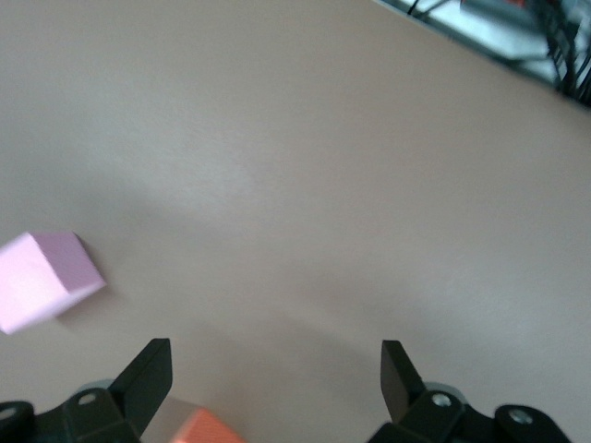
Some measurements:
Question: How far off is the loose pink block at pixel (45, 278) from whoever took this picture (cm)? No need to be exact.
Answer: roughly 30 cm

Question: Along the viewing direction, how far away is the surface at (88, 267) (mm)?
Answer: roughly 344 mm

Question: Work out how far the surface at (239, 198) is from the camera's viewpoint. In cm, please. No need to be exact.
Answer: roughly 36 cm

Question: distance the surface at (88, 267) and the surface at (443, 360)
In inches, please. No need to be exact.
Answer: roughly 14 in

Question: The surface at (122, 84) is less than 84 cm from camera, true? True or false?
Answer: true

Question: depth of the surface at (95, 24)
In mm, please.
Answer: roughly 356 mm

